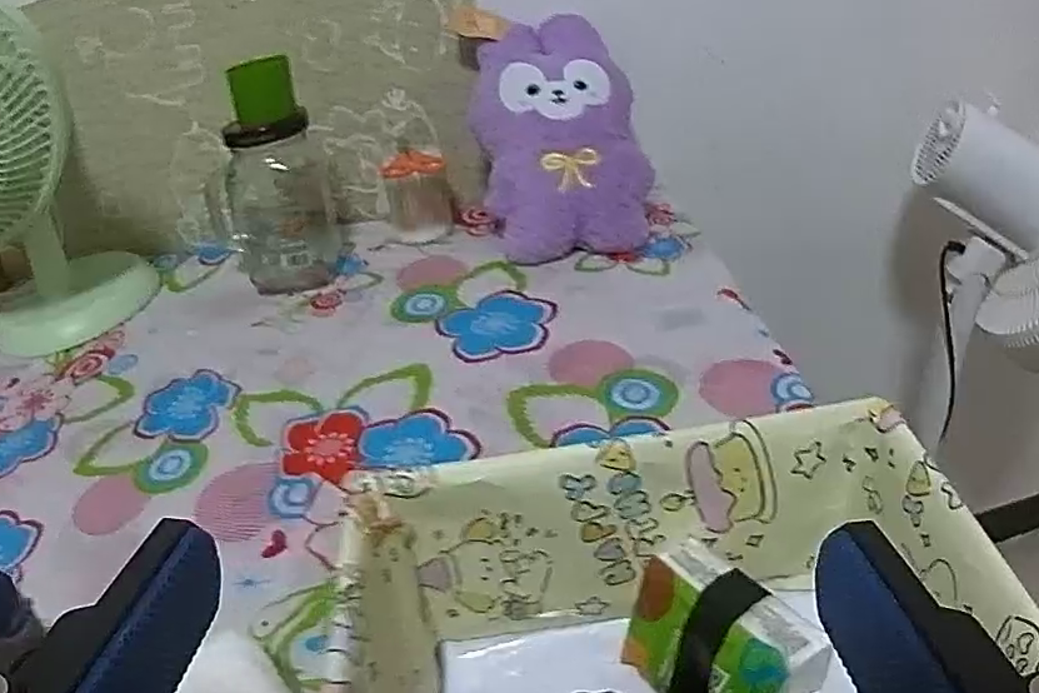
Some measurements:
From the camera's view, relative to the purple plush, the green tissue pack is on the right.
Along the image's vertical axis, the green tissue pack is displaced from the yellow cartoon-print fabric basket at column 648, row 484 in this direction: down.
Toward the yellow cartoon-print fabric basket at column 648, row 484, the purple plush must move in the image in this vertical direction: down.
